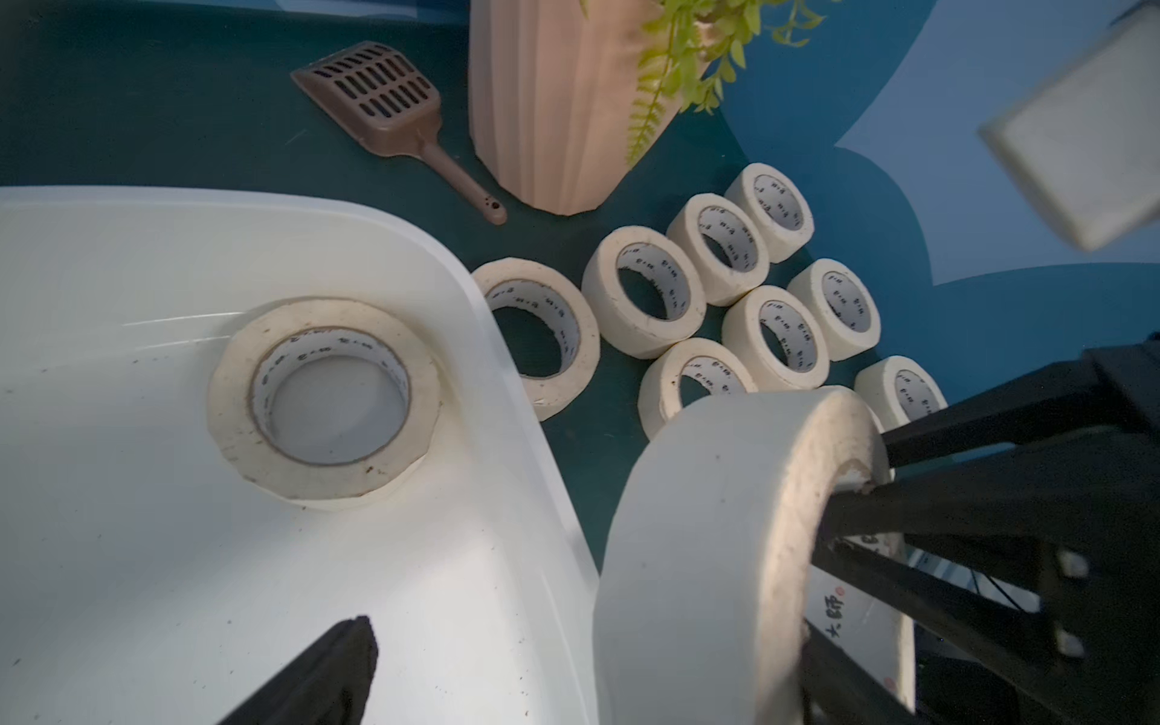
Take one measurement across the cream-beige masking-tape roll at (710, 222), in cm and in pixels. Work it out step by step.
Real size ≈ 10.5 cm
Opposite edges: (691, 198), (748, 291)
Size in the image = √((748 - 691)² + (291 - 198)²) = 109 px
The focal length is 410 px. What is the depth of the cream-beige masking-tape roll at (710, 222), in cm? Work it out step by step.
Depth = focal length · real size / size in the image = 410 · 10.5 / 109 = 39.5 cm
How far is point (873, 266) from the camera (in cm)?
49.9
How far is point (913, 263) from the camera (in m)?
0.469
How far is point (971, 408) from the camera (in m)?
0.144
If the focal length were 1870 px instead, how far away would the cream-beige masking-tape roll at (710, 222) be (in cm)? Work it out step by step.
Depth = focal length · real size / size in the image = 1870 · 10.5 / 109 = 180.1 cm
